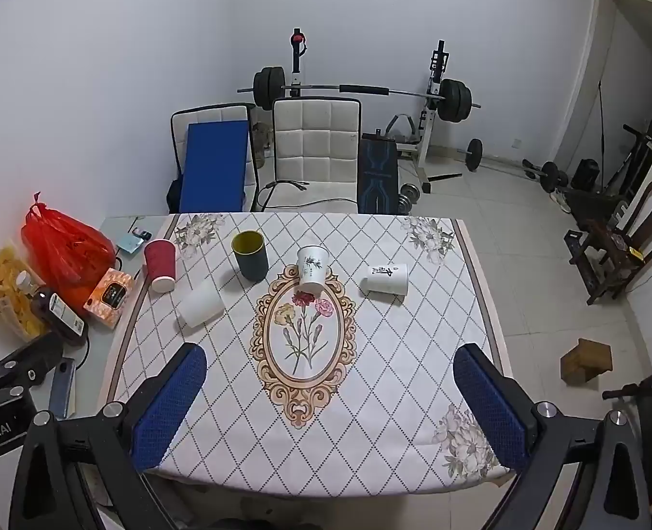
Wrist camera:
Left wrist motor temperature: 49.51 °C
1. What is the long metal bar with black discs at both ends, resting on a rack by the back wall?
A barbell
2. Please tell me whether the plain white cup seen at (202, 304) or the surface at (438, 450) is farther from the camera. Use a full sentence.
Of the plain white cup seen at (202, 304) and the surface at (438, 450), the one farther from the camera is the plain white cup seen at (202, 304).
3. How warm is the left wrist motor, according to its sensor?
The left wrist motor is at 49.51 °C.
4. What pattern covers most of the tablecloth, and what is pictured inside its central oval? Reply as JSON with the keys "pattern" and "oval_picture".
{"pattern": "diamond lattice", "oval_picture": "flowers"}
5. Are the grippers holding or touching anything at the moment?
Nothing, both are empty
